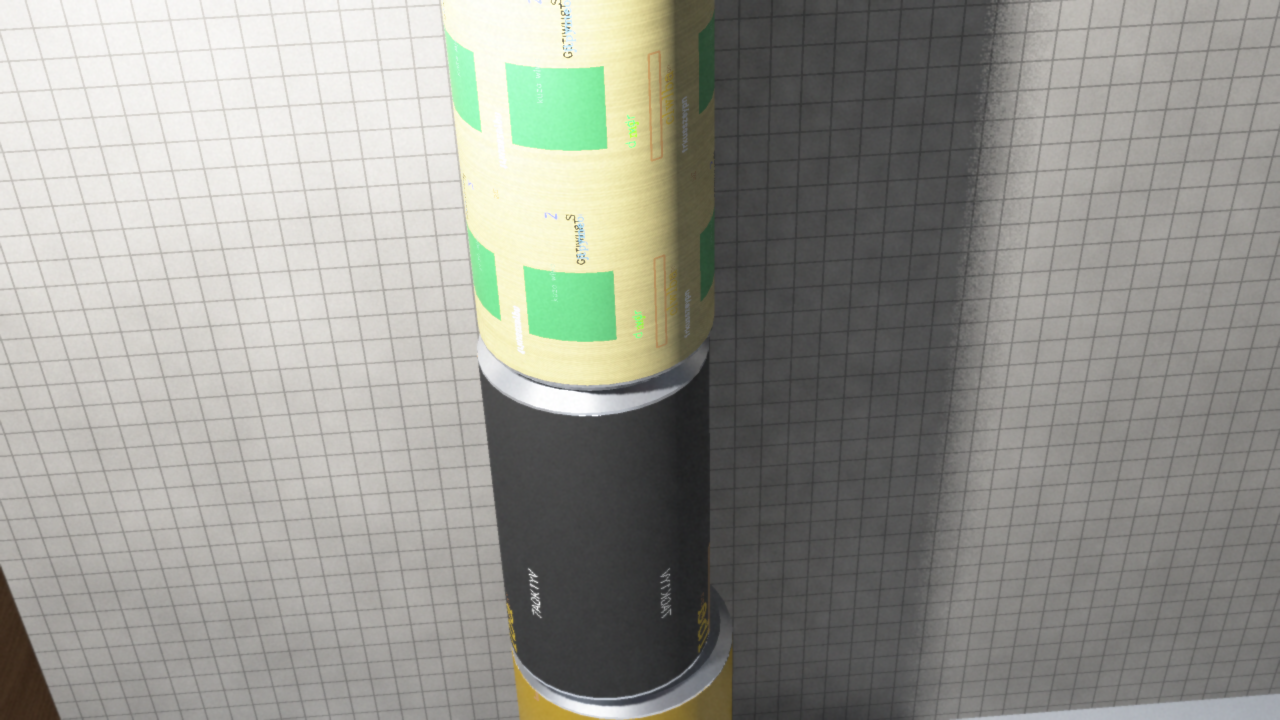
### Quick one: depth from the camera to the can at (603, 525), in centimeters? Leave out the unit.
42.1

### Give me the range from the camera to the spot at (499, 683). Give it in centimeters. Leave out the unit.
60.9

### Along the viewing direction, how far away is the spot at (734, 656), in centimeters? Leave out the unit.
61.0

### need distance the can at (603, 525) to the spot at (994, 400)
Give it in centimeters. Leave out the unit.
18.5

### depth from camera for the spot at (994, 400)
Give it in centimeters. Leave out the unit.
54.0

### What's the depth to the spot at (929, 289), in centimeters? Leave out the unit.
50.9

